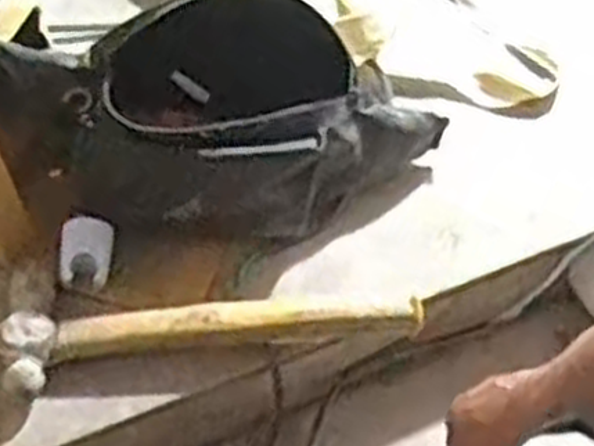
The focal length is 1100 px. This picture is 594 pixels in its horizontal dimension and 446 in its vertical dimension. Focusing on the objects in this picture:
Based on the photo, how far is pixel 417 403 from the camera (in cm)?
96.1

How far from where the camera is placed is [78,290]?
2.746 feet

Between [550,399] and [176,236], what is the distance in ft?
1.298

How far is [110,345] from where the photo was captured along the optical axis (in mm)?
781

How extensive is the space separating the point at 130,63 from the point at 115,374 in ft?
0.789

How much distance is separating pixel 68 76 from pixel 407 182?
0.304 meters

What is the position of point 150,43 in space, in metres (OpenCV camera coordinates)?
(-0.113, -0.138, 0.840)

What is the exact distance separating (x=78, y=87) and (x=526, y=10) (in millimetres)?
497

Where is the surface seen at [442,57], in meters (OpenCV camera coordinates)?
(0.133, -0.152, 1.024)

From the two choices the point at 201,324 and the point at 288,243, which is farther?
the point at 288,243

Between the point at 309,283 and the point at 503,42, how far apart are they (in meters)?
0.377

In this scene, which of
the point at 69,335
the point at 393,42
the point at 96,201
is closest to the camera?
the point at 69,335

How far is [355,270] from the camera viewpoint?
2.884ft

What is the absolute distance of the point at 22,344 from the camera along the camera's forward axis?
0.776 meters

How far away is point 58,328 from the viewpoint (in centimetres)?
77.8

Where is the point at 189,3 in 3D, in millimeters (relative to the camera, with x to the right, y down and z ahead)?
(-80, -163, 813)

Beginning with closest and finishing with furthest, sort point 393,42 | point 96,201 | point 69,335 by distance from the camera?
point 69,335 → point 96,201 → point 393,42

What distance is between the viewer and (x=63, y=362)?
2.589ft

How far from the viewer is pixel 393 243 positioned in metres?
0.917

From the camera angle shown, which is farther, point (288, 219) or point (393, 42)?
point (393, 42)

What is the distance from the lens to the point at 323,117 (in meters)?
0.850

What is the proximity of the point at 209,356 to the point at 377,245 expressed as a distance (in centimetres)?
18.1
